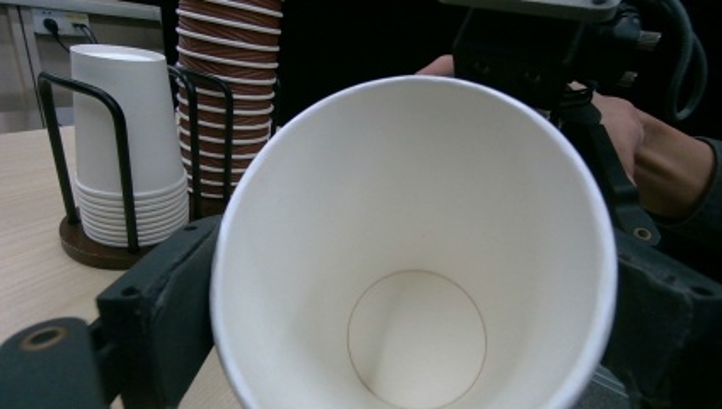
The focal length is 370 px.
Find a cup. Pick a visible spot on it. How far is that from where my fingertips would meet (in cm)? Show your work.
Where the fingertips would meet: pixel (392, 229), depth ≈ 11.4 cm
Cup: pixel (416, 256), depth ≈ 12.6 cm
Ahead = object depth − fingertip depth = 12.6 − 11.4 = 1.2 cm
Right of the fingertips ≈ 0.9 cm
Down from the fingertips ≈ 1.0 cm
Distance = √(ahead² + right² + down²) = √(1.2² + 0.9² + 1.0²) = 1.8 cm
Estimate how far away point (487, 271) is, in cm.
10.0
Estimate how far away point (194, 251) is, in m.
0.072
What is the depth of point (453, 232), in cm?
10.6
